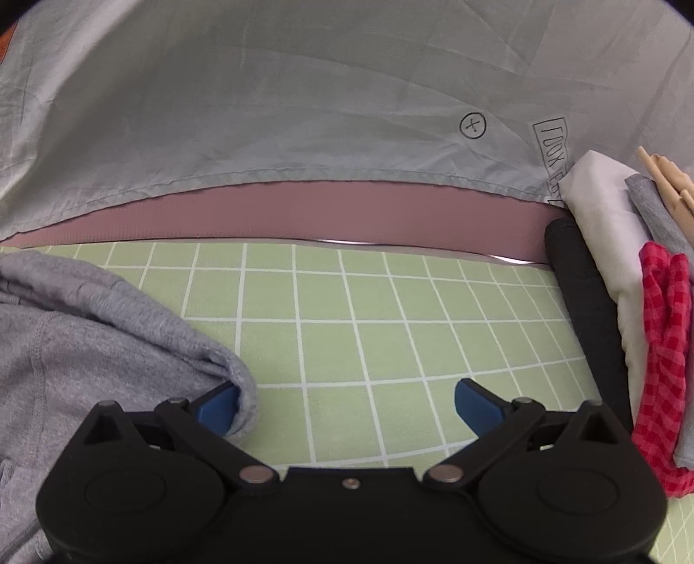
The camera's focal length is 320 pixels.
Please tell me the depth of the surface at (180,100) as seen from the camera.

Approximately 17.5 cm.

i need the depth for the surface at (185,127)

Maybe 19.0 cm.

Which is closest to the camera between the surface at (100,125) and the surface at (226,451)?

The surface at (226,451), by the look of it.

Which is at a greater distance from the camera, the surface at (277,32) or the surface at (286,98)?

Farther: the surface at (286,98)

